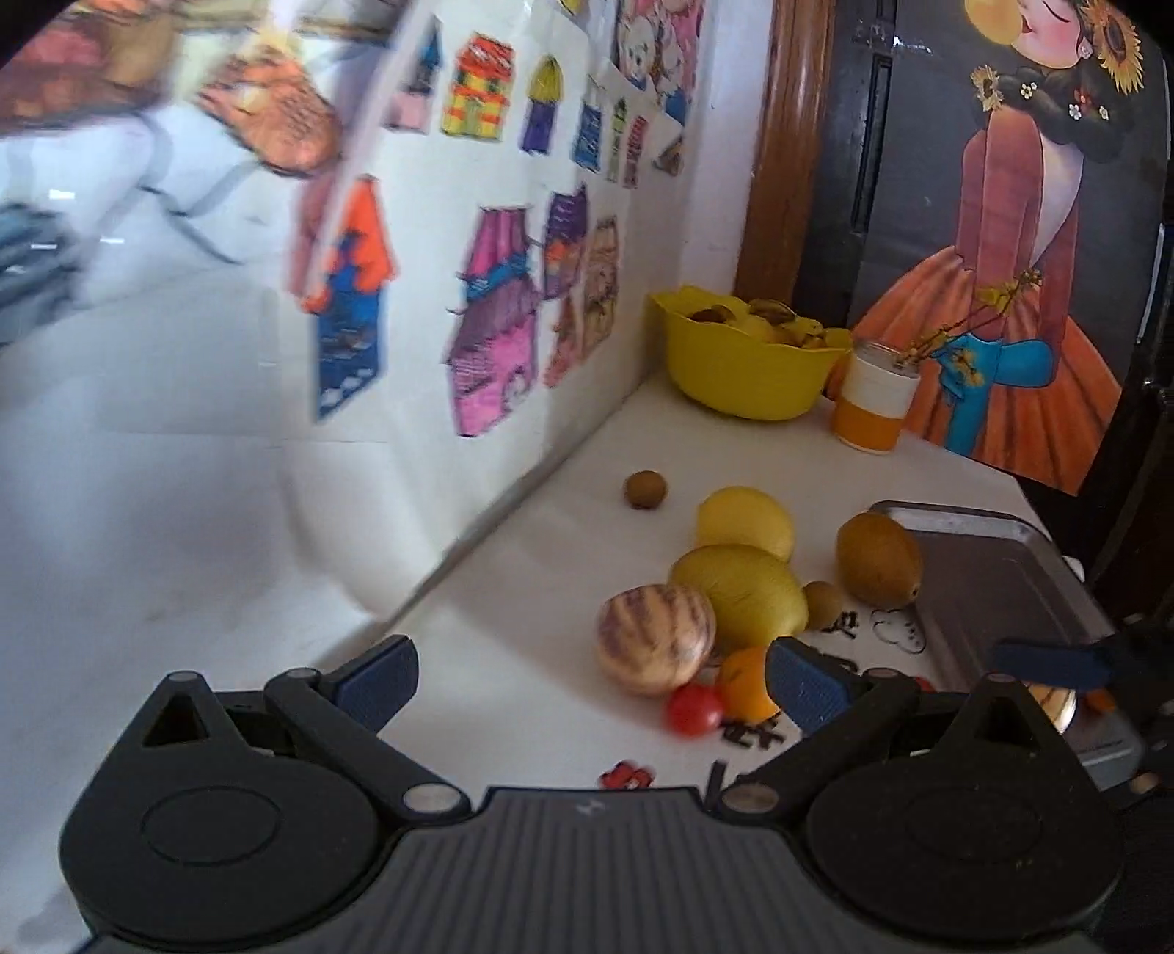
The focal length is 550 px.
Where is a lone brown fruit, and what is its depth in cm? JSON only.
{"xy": [645, 489], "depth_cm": 36.3}
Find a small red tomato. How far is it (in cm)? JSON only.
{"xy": [693, 708], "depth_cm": 21.4}
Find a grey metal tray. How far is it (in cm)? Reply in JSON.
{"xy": [991, 580], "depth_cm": 34.0}
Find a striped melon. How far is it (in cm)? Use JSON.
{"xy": [655, 637], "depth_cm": 21.5}
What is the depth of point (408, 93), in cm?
13.5
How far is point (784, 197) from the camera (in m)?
0.533
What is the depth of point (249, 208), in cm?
10.8
